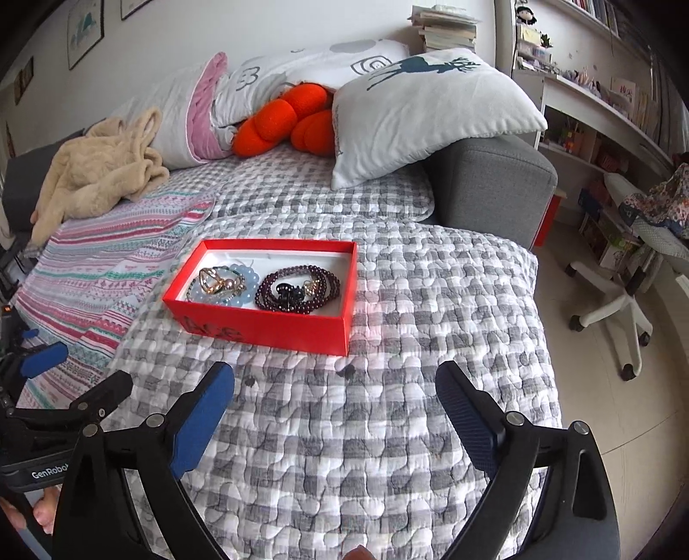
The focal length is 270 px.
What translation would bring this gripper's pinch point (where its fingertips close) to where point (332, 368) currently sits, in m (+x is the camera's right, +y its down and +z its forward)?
(-0.005, 0.032, 0.098)

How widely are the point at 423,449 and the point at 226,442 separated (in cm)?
16.0

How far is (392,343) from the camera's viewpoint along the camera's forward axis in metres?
0.240

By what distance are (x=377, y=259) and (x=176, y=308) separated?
0.768ft

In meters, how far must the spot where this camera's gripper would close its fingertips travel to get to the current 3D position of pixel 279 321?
0.093

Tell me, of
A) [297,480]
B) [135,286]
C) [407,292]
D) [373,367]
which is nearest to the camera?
[297,480]

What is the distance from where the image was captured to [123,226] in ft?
1.811

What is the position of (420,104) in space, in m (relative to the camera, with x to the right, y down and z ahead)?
(0.135, -0.299, 0.332)

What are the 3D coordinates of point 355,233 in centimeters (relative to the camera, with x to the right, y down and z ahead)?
(2.6, -8.1, 36.2)

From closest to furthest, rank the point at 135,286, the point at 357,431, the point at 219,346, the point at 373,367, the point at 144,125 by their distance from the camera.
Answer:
the point at 357,431, the point at 373,367, the point at 219,346, the point at 135,286, the point at 144,125

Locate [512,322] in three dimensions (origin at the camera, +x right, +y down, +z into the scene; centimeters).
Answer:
(19.4, 3.5, 24.5)

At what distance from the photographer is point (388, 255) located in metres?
0.327

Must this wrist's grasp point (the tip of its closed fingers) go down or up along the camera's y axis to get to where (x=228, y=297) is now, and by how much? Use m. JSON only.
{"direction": "up", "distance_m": 0.031}

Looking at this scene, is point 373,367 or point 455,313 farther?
point 455,313

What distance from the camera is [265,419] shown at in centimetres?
19.5

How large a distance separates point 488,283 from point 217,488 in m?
0.347

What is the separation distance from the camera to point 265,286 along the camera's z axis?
0.802 feet

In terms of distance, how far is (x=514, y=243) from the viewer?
0.355 meters

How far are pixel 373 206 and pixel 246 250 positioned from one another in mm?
251

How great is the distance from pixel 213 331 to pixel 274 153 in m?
0.656

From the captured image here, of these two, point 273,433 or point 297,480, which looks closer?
point 297,480

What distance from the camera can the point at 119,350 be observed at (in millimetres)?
248

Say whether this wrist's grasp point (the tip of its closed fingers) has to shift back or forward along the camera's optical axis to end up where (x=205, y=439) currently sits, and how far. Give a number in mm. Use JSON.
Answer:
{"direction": "back", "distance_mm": 56}

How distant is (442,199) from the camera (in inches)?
16.32

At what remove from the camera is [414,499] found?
142 mm

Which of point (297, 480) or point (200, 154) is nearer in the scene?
point (297, 480)

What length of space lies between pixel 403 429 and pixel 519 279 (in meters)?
0.251
